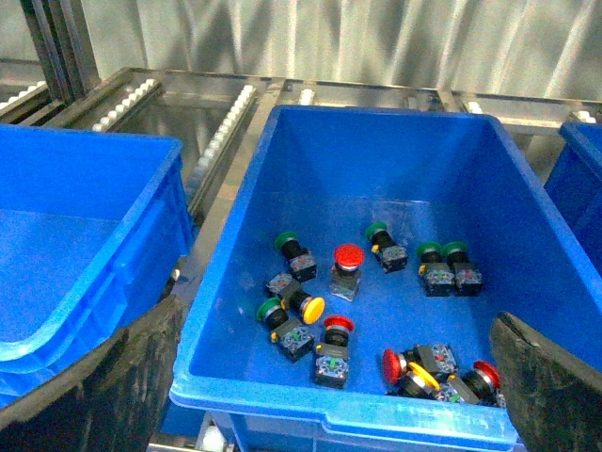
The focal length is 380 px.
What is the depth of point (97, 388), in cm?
6.8
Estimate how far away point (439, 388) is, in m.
0.374
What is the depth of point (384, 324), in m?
0.493
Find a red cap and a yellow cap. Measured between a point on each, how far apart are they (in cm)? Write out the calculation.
Red cap: pixel (348, 255), depth ≈ 52.0 cm
Yellow cap: pixel (313, 308), depth ≈ 47.0 cm
Gap across the image ≈ 8.0 cm
Depth gap = 52.0 − 47.0 = 5.0 cm
Distance = √(gap across the image² + depth gap²) = √(8.0² + 5.0²) = 9.4 cm
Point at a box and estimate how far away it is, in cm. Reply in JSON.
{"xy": [57, 348], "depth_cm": 29.4}
